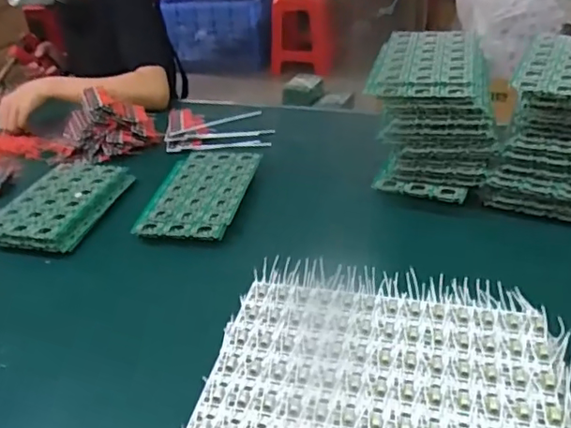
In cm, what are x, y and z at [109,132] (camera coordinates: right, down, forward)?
(-30.3, -14.0, 98.5)

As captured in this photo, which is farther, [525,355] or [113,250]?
[113,250]

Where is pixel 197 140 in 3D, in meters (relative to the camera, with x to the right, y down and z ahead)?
(-0.154, -0.129, 1.006)

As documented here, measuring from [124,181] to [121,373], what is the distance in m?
0.375

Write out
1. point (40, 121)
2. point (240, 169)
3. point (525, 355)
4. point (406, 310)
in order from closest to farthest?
point (525, 355) → point (406, 310) → point (240, 169) → point (40, 121)

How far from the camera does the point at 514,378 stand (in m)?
0.499

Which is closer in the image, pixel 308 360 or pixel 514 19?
pixel 308 360

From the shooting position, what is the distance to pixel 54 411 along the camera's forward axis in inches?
21.83

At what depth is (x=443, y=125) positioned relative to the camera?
0.728m

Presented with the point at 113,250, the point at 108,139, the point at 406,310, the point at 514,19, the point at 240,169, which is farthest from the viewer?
the point at 514,19

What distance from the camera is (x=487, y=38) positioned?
207.4 cm

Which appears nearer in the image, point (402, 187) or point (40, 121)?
point (402, 187)

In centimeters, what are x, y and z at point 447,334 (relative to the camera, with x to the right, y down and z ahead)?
(15.2, 11.3, 54.8)

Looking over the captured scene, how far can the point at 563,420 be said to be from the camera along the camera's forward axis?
1.522ft

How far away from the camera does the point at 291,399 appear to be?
0.492 meters

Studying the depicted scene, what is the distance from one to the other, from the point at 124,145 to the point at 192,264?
1.169 ft

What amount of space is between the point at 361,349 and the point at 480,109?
1.147 ft

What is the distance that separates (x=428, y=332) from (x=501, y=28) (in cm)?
178.8

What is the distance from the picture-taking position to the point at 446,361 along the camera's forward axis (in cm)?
51.9

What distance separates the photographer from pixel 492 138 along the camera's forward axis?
726 millimetres

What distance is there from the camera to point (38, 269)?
0.751 metres

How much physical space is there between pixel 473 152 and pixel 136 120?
1.891 feet

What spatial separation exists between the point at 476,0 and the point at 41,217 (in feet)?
6.094
